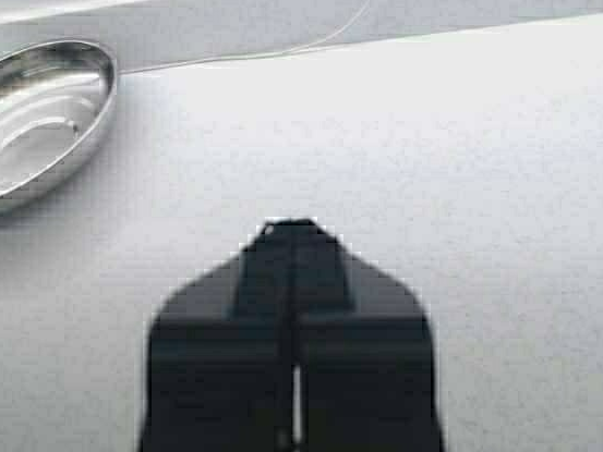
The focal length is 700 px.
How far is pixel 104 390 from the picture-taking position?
52.7 cm

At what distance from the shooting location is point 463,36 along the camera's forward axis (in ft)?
2.23

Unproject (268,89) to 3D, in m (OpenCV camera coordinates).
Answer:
(-0.034, -0.140, 0.719)

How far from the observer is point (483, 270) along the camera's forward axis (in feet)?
1.63

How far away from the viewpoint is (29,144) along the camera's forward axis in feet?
2.52

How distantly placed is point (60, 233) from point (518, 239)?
413 millimetres

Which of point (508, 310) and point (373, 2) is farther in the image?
point (373, 2)

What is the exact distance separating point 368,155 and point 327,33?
189 mm

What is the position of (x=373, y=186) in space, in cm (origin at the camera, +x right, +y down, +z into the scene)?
(6.0, -3.3, 58.3)

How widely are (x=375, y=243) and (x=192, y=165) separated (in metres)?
0.22

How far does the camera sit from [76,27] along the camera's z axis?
823 mm

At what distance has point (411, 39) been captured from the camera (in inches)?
27.66

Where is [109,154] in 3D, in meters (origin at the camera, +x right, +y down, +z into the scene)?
(-0.197, -0.074, 0.726)

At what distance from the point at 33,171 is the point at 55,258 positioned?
135 mm

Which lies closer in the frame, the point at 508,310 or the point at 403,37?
the point at 508,310

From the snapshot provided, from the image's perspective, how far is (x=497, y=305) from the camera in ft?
1.56

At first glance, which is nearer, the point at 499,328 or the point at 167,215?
the point at 499,328

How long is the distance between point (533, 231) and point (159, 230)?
317 mm

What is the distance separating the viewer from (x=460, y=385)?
0.45m

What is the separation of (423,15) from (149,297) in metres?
0.37

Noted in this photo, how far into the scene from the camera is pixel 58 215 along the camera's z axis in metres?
0.68
